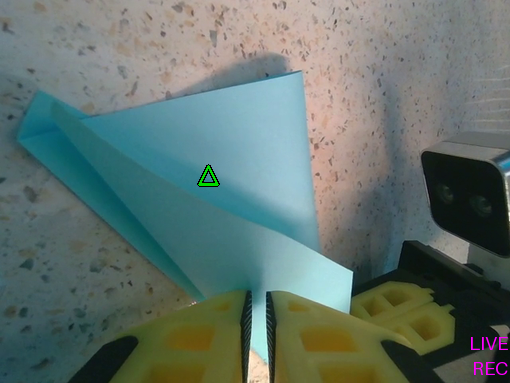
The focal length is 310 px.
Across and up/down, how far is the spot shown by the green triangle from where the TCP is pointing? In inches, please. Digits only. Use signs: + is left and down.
0.6, -1.4
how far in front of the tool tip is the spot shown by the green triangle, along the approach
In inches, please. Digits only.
0.5
